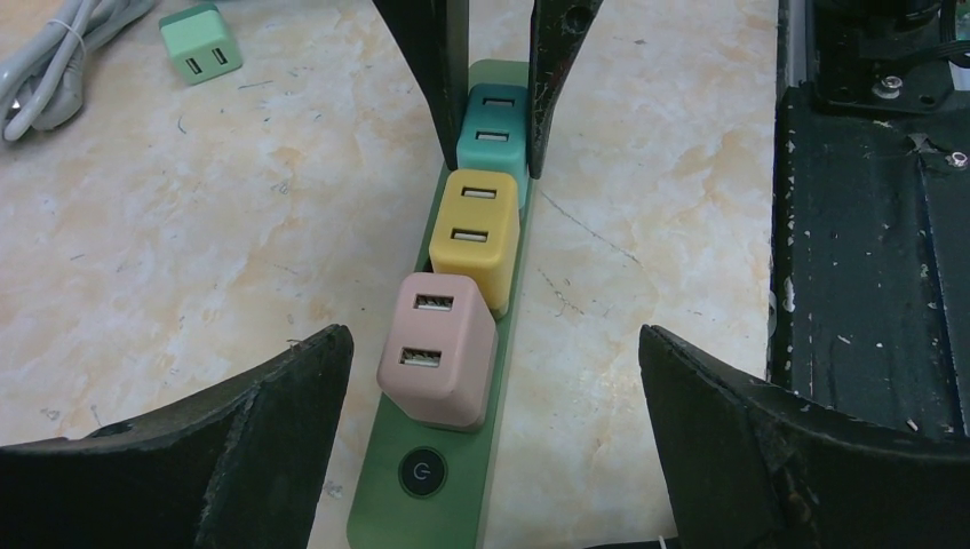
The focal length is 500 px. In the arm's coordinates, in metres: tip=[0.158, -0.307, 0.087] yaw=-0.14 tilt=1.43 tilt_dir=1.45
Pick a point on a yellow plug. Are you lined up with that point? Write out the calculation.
Yellow plug: at (472, 246)
Spot straight below the gripper: (511, 400)
Offset right in the image ≈ -0.007 m
Offset up in the image ≈ 0.032 m
Image right, in the arm's axes = (cos(yaw), sin(yaw)) = (cos(-0.14), sin(-0.14)) = (0.990, -0.140)
Image up, in the arm's axes = (-sin(yaw), cos(yaw)) = (0.140, 0.990)
Move = offset right × image right + offset up × image up = -0.007 × (0.990, -0.140) + 0.032 × (0.140, 0.990) = (-0.002, 0.033) m
Goal = tip + move = (0.158, -0.307) + (-0.002, 0.033) = (0.156, -0.274) m
Length of the move = √((-0.002)² + 0.033²) = 0.033 m
Lined up (within 0.02 m)? 0.033 ≥ 0.02, so no
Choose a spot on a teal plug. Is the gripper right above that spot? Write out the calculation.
Teal plug: at (197, 37)
Spot straight below the gripper: (511, 400)
Offset right in the image ≈ -0.204 m
Offset up in the image ≈ 0.245 m
Image right, in the arm's axes = (cos(yaw), sin(yaw)) = (cos(-0.14), sin(-0.14)) = (0.990, -0.140)
Image up, in the arm's axes = (-sin(yaw), cos(yaw)) = (0.140, 0.990)
Move = offset right × image right + offset up × image up = -0.204 × (0.990, -0.140) + 0.245 × (0.140, 0.990) = (-0.168, 0.271) m
Goal = tip + move = (0.158, -0.307) + (-0.168, 0.271) = (-0.010, -0.036) m
Length of the move = √((-0.168)² + 0.271²) = 0.319 m
Lined up (within 0.02 m)? 0.319 ≥ 0.02, so no
